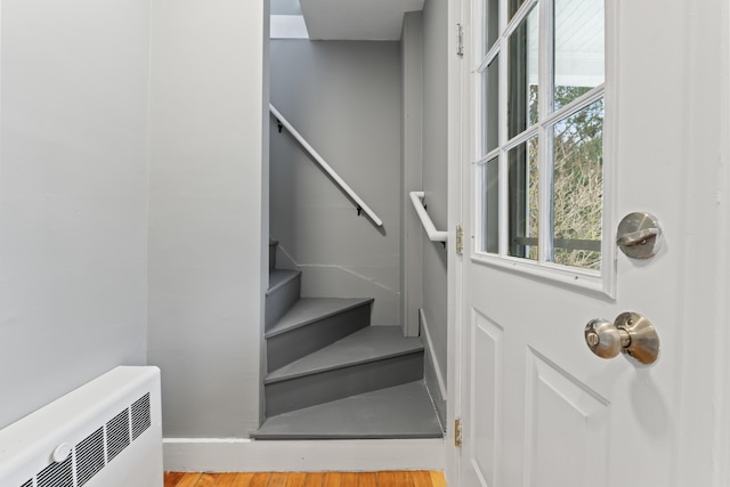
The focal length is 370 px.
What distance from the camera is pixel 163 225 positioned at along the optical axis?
1.54 metres

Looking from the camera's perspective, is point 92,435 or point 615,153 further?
point 92,435

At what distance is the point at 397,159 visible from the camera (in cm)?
255

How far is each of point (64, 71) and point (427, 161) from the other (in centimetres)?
154

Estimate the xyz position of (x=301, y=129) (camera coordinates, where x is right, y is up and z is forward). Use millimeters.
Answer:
(-435, 784, 2564)

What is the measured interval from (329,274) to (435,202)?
3.44 feet

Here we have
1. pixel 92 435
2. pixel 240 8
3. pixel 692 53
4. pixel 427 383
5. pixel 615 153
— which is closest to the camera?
pixel 692 53

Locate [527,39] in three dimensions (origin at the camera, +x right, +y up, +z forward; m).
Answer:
(0.38, 0.48, 0.87)

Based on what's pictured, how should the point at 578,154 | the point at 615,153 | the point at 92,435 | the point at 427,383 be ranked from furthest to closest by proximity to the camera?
1. the point at 427,383
2. the point at 92,435
3. the point at 578,154
4. the point at 615,153

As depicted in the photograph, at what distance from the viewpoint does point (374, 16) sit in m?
2.25

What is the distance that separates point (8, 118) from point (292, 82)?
1884mm

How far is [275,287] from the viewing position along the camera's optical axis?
1865mm

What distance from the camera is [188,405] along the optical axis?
1.56 metres

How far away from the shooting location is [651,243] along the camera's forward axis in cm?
45

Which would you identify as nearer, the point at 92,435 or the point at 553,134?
the point at 553,134

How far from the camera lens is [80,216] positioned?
44.3 inches

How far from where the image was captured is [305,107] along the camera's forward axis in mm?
2561

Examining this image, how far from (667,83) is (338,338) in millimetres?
1916

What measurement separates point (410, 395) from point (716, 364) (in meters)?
1.57

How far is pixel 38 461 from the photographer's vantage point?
772mm

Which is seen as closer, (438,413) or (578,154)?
(578,154)

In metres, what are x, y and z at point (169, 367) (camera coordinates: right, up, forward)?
(-0.81, -0.52, 1.55)

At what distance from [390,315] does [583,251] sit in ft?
6.32
